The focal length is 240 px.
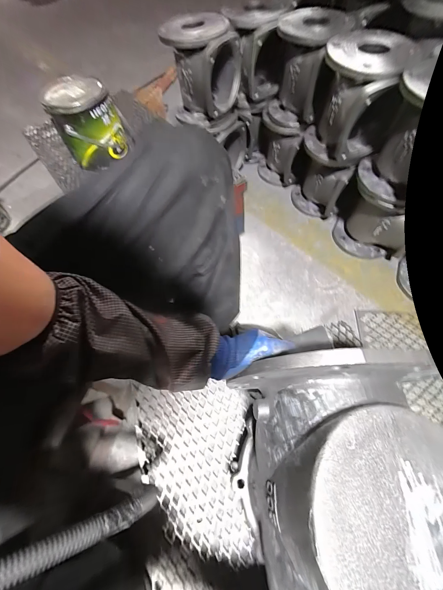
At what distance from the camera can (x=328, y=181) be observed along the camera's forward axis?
2.265 ft

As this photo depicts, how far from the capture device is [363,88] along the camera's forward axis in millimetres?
455

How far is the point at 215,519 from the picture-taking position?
0.478m

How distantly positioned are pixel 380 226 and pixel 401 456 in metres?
0.568

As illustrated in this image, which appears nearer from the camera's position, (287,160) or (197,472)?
(197,472)

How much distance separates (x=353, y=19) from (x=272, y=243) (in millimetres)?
528

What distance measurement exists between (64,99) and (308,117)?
601 mm

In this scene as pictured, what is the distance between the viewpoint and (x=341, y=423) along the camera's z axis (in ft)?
0.909

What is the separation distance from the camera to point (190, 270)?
1.117 ft

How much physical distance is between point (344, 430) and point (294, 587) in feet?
0.613

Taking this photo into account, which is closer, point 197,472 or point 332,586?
point 332,586

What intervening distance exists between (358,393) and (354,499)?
4.40 inches

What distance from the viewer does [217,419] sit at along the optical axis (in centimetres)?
55.6

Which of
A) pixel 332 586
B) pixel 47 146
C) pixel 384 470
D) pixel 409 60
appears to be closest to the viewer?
pixel 332 586

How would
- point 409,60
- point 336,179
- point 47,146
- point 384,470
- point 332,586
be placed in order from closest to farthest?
point 332,586, point 384,470, point 409,60, point 336,179, point 47,146

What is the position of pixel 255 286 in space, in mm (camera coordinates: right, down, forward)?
(99, -24, 706)

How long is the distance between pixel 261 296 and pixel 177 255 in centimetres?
41.5

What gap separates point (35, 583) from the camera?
333 mm

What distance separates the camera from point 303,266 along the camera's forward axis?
2.393 ft

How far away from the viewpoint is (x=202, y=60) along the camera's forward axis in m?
0.606

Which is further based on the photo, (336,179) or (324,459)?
(336,179)

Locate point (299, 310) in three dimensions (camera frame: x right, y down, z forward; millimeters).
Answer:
(211, 43, 660)

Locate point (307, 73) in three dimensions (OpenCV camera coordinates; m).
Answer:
(0.207, -0.535, 0.587)
